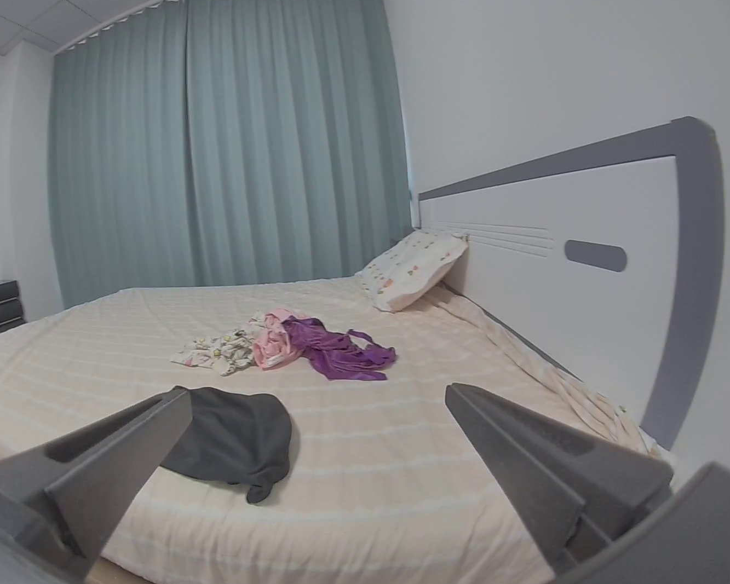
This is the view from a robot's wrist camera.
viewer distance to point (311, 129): 68.3 in.
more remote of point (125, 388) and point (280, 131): Point (280, 131).
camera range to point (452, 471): 15.3 in.
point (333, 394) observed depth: 23.5 in.
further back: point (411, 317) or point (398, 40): Point (398, 40).
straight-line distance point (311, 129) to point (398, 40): 33.6 in.
